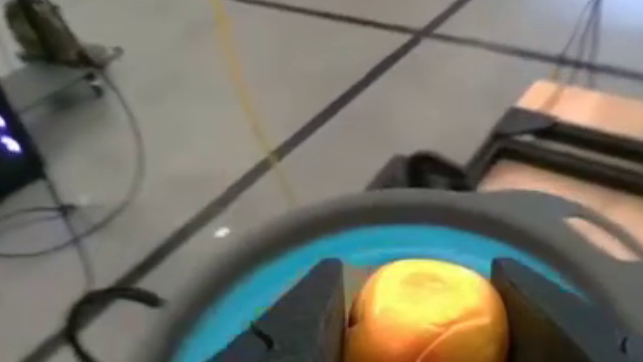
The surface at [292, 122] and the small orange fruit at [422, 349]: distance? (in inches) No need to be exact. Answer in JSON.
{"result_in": 88}
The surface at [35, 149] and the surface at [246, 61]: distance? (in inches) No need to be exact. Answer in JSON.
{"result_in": 40}
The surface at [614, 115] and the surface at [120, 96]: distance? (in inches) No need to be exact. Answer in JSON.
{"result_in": 98}
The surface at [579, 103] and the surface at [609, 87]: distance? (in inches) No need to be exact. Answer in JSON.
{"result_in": 69}
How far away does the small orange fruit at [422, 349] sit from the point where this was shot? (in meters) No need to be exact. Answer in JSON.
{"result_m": 0.08}
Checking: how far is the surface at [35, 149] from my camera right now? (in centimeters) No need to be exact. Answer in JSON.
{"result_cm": 231}
